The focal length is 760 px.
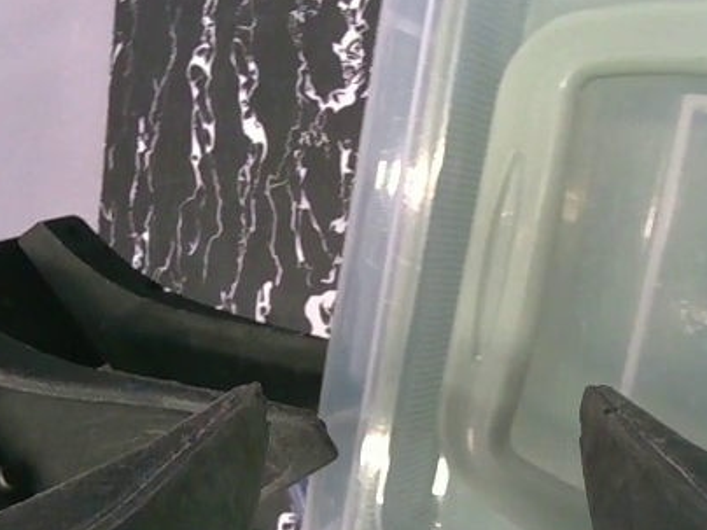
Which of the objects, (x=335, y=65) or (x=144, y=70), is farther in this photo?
(x=144, y=70)

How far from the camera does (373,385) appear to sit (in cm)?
19.5

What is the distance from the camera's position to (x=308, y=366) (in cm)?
23.0

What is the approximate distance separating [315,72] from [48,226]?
10.99 inches

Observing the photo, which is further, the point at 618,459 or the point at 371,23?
the point at 371,23

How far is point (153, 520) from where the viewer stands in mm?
90

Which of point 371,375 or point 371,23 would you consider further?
point 371,23

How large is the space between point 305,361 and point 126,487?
0.136 metres

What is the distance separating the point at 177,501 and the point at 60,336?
0.157 metres

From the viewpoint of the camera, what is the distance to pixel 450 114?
0.184 meters

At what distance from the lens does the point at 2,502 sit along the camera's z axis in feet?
0.612

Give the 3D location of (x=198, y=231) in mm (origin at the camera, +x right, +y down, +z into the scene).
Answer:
(-112, -24, 574)

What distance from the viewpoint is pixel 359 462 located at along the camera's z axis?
197 millimetres

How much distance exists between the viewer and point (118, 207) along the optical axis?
640 millimetres

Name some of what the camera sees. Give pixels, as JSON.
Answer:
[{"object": "sage-green handle", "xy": [527, 105]}]

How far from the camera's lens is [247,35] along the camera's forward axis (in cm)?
54.1

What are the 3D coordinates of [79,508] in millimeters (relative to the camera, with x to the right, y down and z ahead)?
(-31, 28, 88)

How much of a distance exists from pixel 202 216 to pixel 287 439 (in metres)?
0.405
